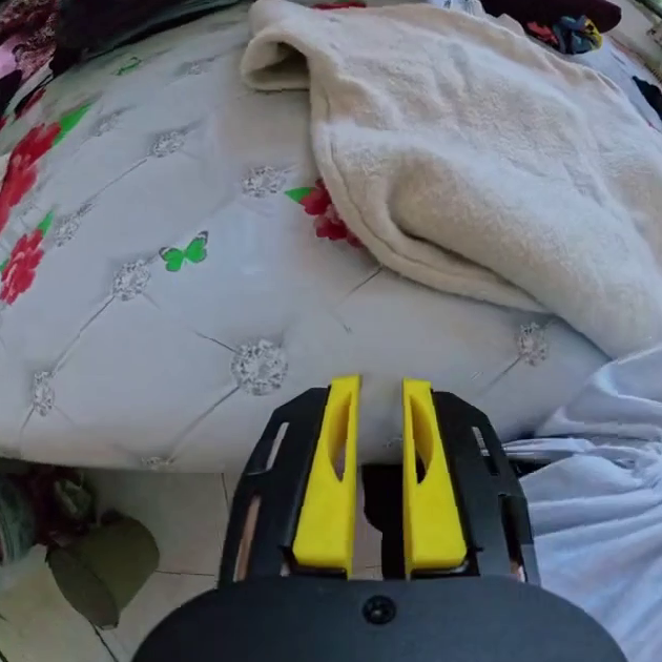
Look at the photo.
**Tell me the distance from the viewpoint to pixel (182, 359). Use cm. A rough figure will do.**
20 cm

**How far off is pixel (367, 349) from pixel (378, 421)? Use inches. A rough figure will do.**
2 in

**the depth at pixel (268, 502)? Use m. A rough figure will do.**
0.07 m

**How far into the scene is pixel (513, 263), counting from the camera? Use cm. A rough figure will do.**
18 cm

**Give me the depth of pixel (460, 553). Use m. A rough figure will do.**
0.05 m

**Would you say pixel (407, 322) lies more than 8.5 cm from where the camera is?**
Yep

